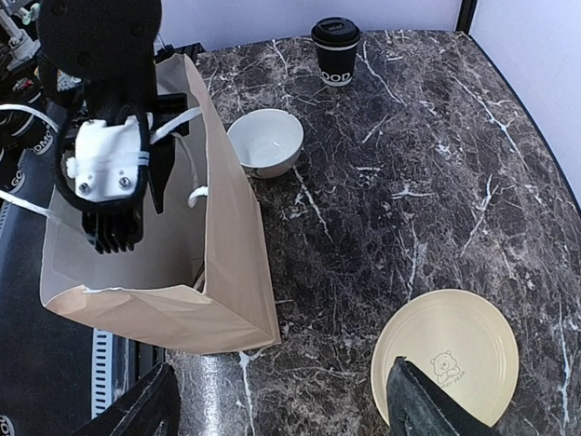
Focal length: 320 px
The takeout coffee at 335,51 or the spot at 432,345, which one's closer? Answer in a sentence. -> Between the spot at 432,345 and the takeout coffee at 335,51, the lens is nearest to the spot at 432,345.
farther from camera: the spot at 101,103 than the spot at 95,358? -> Nope.
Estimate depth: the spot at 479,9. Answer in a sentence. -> The distance between the lens and the spot at 479,9 is 60.6 centimeters.
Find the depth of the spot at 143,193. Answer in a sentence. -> Seen from the camera, the spot at 143,193 lies at a depth of 16.9 centimeters.
